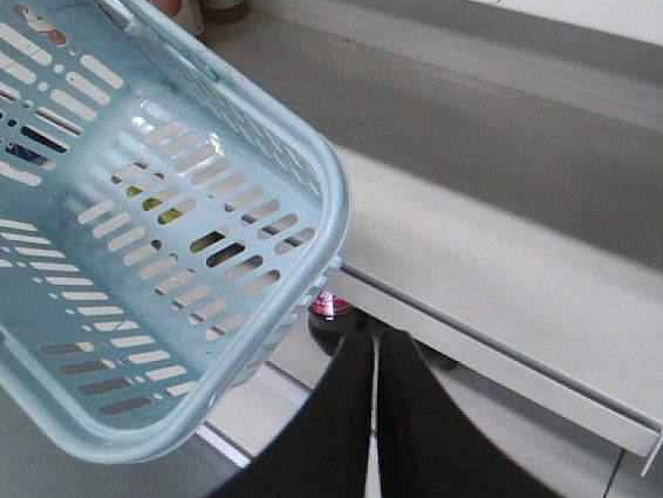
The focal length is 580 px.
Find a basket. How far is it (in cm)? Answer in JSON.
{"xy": [176, 207], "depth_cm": 47.2}
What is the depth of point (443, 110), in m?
0.691
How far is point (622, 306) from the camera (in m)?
0.476
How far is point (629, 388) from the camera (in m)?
0.423
